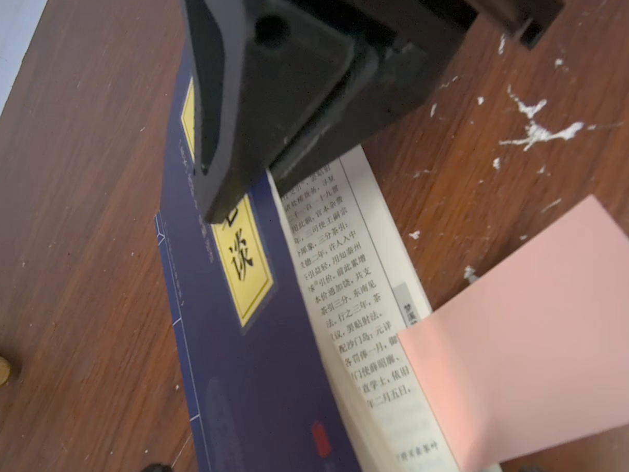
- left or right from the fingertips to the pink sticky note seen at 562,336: Right.
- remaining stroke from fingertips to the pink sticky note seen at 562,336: 3.1 centimeters.
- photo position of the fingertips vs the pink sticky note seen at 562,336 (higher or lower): Lower.
